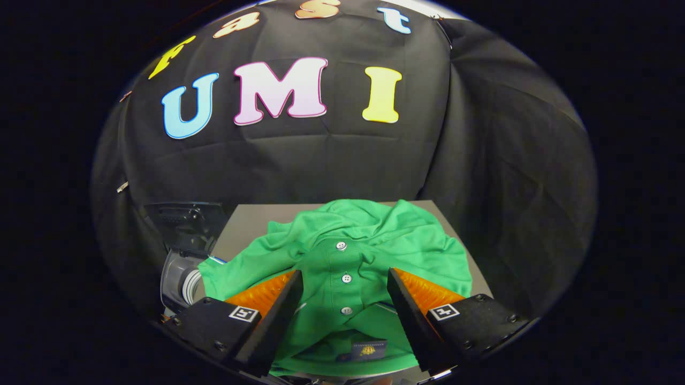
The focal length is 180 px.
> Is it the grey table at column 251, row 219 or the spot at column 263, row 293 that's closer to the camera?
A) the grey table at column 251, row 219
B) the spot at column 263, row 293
B
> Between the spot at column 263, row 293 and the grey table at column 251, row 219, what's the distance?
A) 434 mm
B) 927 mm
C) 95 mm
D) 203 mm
D
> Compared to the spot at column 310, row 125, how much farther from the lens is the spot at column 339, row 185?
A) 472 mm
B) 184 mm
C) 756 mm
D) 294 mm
B
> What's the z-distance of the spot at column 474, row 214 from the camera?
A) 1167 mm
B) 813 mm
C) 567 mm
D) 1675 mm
C
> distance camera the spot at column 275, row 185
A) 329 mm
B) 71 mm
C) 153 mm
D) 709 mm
D
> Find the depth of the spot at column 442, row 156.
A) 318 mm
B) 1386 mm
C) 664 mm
C
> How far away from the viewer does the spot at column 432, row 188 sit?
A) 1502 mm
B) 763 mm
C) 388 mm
B
